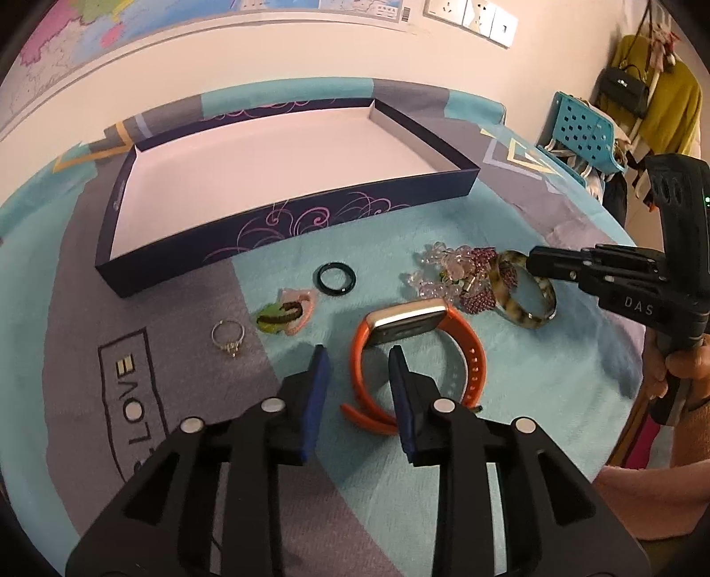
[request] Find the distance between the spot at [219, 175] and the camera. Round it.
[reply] 20 cm
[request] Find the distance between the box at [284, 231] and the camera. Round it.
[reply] 16 cm
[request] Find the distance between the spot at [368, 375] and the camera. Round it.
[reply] 13 cm
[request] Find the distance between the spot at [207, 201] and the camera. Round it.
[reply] 18 cm
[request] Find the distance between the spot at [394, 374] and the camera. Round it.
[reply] 10 cm
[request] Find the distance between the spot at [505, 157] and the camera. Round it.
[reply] 32 cm
